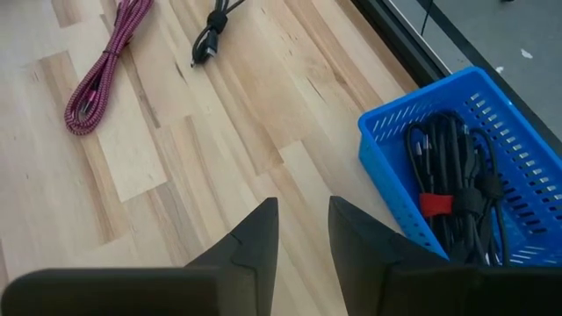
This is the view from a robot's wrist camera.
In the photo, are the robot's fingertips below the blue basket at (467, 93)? yes
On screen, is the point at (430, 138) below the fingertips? no
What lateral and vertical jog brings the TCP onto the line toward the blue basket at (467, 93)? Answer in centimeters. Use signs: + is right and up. +14.2, +2.5
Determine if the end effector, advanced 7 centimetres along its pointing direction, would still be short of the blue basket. yes
